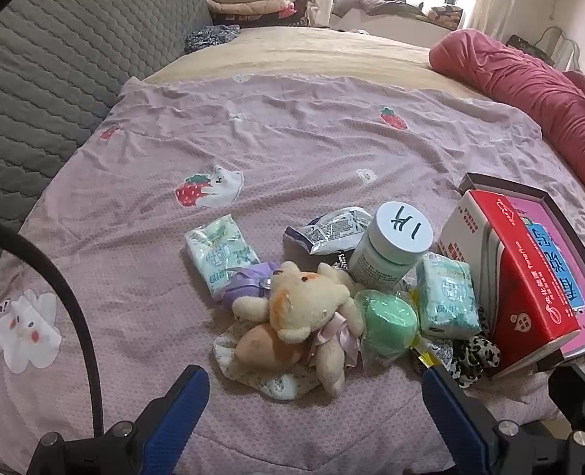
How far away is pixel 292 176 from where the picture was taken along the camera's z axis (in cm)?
39.5

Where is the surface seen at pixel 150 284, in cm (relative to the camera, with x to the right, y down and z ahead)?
(-14.6, 4.2, 27.1)

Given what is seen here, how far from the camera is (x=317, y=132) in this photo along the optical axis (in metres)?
0.49

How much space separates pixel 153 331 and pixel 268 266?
0.12 m

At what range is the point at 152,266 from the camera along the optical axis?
28.4 cm

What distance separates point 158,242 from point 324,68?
2.456 ft

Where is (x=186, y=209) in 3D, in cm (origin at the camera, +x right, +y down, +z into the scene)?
(-13.1, -3.7, 34.4)

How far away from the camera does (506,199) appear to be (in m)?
0.27

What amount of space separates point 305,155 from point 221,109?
22.8 centimetres

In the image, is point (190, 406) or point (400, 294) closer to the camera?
point (190, 406)

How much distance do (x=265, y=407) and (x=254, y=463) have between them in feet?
0.16

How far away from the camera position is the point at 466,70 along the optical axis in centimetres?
88.2

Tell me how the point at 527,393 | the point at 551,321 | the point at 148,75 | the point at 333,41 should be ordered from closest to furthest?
the point at 551,321
the point at 527,393
the point at 148,75
the point at 333,41

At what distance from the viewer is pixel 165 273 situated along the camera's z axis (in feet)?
0.92

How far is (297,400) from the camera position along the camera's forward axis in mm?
204

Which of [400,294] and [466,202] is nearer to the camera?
[400,294]

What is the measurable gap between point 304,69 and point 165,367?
0.82 meters

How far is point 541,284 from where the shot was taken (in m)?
0.19

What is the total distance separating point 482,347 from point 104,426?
33.7 cm

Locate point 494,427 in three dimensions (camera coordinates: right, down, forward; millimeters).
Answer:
(59, 53, 56)

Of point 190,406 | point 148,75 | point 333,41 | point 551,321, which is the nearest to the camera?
point 190,406

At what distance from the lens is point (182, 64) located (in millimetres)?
866
